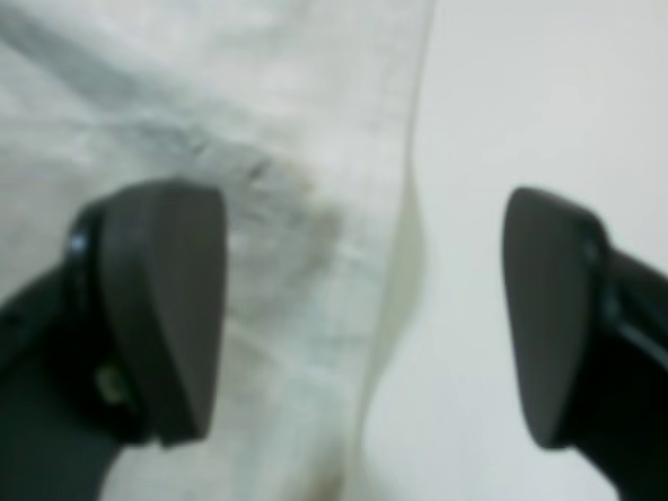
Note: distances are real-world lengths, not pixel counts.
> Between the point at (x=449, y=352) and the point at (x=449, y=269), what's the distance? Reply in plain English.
I'd say 2.3 cm.
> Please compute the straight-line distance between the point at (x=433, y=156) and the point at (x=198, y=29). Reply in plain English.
I get 7.3 cm.
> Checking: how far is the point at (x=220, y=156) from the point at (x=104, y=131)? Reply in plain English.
I'd say 3.1 cm.
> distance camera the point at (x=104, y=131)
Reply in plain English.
Estimated at 16.7 cm.
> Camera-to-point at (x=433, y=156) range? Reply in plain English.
The point at (x=433, y=156) sits about 17.5 cm away.
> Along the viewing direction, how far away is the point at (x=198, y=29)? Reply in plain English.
17.4 cm or so.
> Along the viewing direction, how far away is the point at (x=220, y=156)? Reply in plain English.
16.9 cm from the camera.
